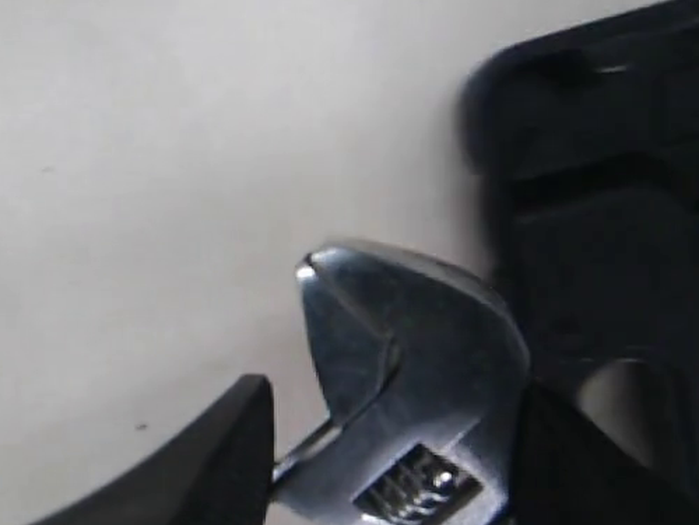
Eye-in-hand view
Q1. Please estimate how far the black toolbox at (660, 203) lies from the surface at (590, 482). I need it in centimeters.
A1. 11.2

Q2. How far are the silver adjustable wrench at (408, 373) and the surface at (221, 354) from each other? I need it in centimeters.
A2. 9.9

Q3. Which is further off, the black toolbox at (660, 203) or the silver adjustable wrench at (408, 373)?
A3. black toolbox

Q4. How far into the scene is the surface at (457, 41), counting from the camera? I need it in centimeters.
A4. 18.8

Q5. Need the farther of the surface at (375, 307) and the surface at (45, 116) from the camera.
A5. surface at (45, 116)

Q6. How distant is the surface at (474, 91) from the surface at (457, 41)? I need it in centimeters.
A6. 2.7

